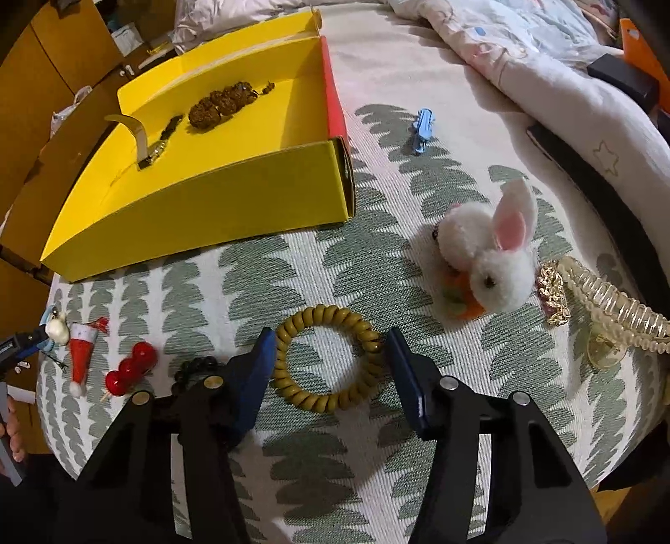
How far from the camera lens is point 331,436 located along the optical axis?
4.42 inches

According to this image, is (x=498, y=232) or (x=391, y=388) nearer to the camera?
(x=498, y=232)

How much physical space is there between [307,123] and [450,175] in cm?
12.4

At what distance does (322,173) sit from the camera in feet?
0.362

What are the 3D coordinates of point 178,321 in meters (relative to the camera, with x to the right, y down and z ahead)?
(-0.104, 0.035, 0.152)

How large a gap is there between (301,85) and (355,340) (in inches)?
10.76

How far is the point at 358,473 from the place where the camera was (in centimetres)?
10.1

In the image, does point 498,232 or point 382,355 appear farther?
point 382,355

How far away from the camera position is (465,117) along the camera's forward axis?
186 millimetres

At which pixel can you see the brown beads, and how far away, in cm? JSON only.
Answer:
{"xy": [222, 103], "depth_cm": 21.1}

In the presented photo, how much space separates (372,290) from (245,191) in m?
0.080

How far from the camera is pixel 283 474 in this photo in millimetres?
108

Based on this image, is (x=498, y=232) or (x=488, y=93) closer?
(x=498, y=232)

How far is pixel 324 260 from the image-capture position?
14.0cm

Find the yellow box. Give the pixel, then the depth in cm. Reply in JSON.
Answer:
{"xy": [210, 201], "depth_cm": 11.9}

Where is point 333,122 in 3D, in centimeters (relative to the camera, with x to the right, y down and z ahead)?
(0.1, -6.3, 10.0)

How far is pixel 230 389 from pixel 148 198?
0.351ft

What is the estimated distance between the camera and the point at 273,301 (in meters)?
0.139

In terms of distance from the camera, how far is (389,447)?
0.342 feet

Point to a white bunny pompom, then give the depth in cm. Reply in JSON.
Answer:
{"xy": [492, 255], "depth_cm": 9.0}

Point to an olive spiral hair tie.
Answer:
(364, 335)
